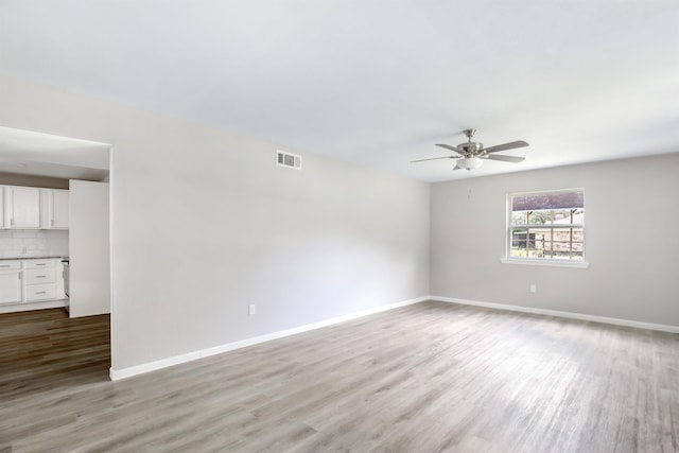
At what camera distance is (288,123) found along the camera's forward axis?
11.6 ft

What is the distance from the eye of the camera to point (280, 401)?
8.61ft

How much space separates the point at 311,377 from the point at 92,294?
4.46 metres

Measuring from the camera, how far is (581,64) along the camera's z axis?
2.28 m

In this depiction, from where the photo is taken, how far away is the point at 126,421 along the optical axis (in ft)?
7.59

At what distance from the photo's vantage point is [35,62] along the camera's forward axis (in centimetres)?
233

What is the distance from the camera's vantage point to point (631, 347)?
394cm

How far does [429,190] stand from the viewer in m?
7.08

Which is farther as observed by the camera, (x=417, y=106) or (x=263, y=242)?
(x=263, y=242)

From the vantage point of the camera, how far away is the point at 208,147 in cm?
364

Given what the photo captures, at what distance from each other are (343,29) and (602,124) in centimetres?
313

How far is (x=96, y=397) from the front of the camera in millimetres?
2656

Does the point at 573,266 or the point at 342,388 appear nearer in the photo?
the point at 342,388

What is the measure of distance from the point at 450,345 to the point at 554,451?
2.00 metres

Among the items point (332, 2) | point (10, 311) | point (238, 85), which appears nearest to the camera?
point (332, 2)

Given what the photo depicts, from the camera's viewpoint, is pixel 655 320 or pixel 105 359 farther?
pixel 655 320

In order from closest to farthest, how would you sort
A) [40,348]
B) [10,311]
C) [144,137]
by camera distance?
[144,137] < [40,348] < [10,311]

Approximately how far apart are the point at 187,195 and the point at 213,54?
168 cm

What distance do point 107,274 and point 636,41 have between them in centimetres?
694

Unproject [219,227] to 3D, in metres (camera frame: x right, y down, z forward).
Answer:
(-1.35, 0.01, 3.72)

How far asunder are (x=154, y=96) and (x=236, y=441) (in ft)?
9.15

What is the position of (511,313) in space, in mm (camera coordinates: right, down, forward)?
(2946, 1487, 5680)

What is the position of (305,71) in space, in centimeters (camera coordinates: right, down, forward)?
(-25, -113, 242)
